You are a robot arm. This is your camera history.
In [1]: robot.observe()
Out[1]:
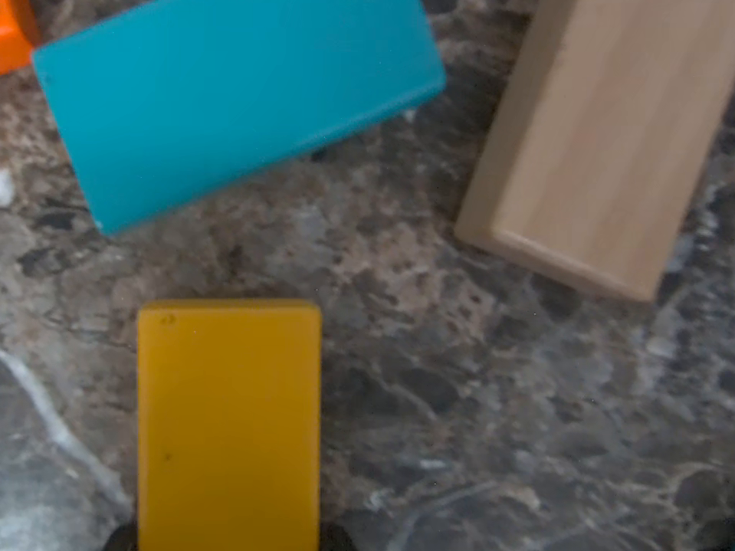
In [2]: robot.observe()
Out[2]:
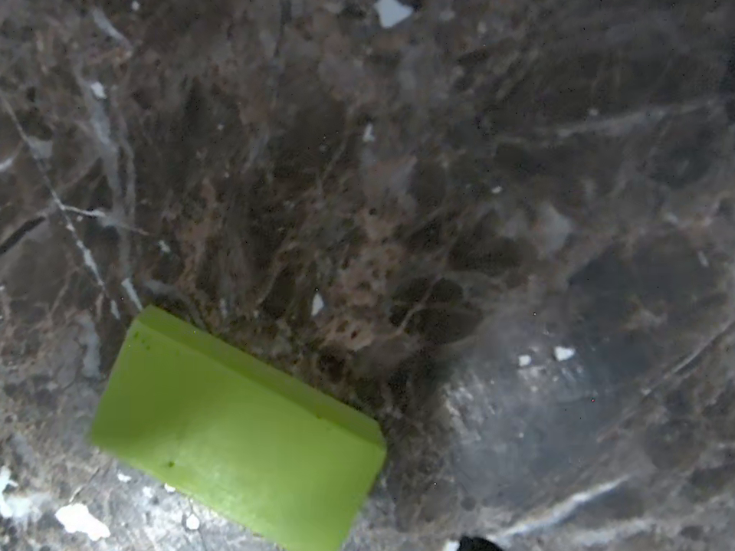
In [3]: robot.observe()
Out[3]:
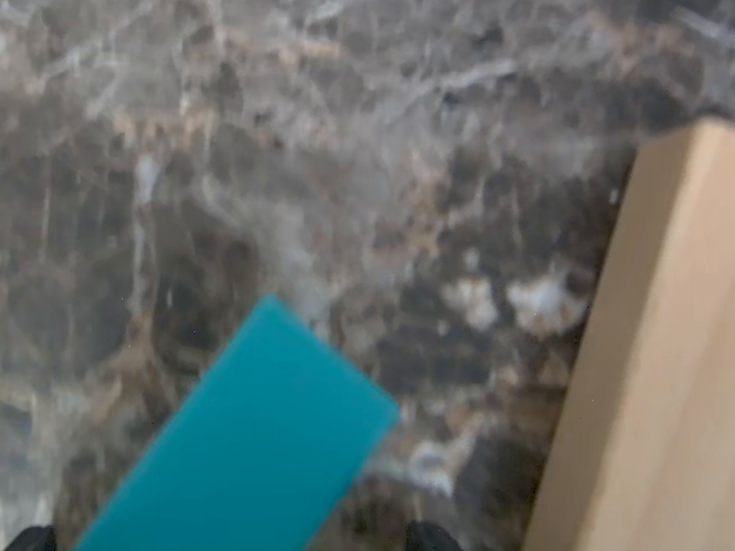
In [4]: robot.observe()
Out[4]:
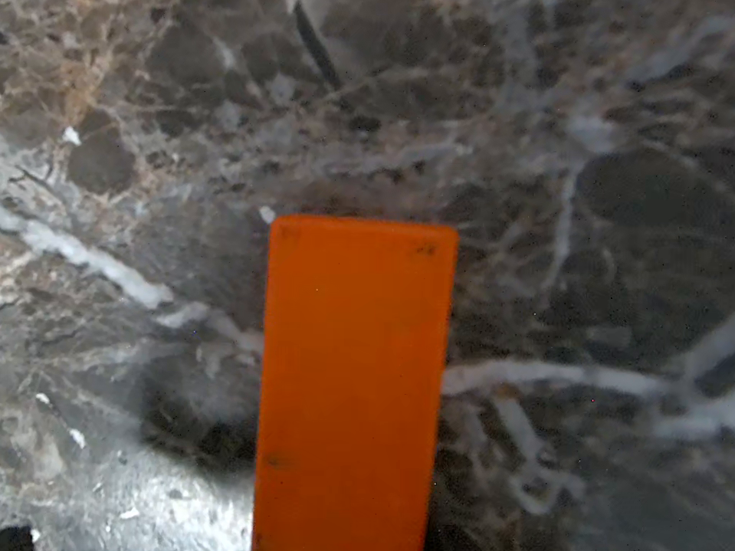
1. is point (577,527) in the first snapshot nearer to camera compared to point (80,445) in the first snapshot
Nope.
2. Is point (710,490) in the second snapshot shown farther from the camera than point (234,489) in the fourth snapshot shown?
Yep.
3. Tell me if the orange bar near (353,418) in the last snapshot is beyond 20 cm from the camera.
Nope.
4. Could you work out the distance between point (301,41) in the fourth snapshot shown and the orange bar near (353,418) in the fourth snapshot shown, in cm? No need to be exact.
Roughly 6 cm.
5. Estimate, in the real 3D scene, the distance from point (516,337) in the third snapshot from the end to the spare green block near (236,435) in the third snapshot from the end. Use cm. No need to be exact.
Roughly 7 cm.
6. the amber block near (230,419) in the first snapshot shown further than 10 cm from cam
Nope.
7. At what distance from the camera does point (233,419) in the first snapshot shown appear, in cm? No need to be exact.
Roughly 8 cm.
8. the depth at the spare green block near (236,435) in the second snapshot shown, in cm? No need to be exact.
Roughly 11 cm.
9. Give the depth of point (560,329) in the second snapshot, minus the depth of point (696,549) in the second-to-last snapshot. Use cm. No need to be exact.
3 cm.
